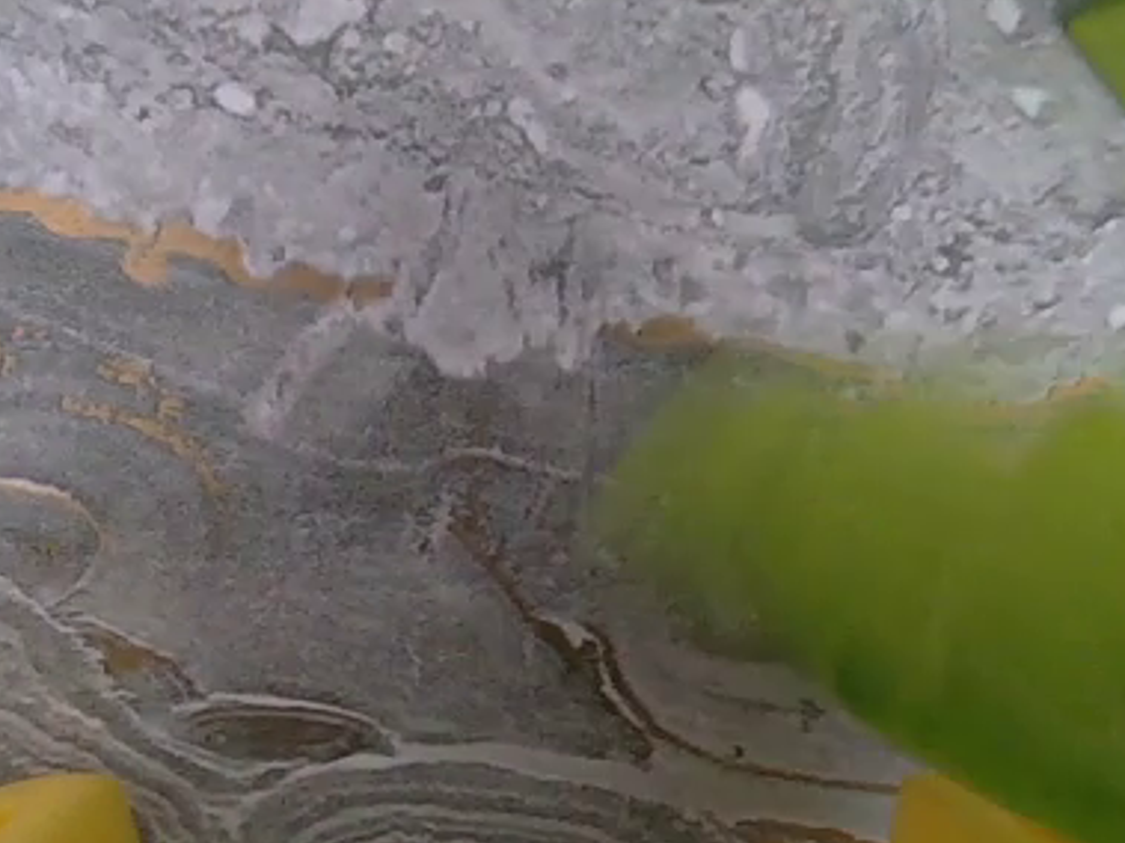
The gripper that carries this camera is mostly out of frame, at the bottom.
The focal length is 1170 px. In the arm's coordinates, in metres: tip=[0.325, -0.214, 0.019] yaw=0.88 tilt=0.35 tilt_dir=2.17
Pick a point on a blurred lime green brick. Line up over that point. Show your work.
Blurred lime green brick: pixel (1070, 612)
Spot straight below the gripper: (502, 825)
Error right in the picture ≈ 0.046 m
Error up in the picture ≈ 0.017 m
Picture right, in the arm's axes = (cos(yaw), sin(yaw)) = (cos(0.88), sin(0.88)) = (0.637, 0.771)
Picture up, in the arm's axes = (-sin(yaw), cos(yaw)) = (-0.771, 0.637)
Move = error right * picture right + error up * picture up = 0.046 * (0.637, 0.771) + 0.017 * (-0.771, 0.637) = (0.016, 0.046) m
New position = tip + move = (0.325, -0.214) + (0.016, 0.046) = (0.341, -0.168) m
Distance to move = sqrt(0.016^2 + 0.046^2) = 0.049 m
Already lined up (within 0.02 m)? 0.049 >= 0.02, so no
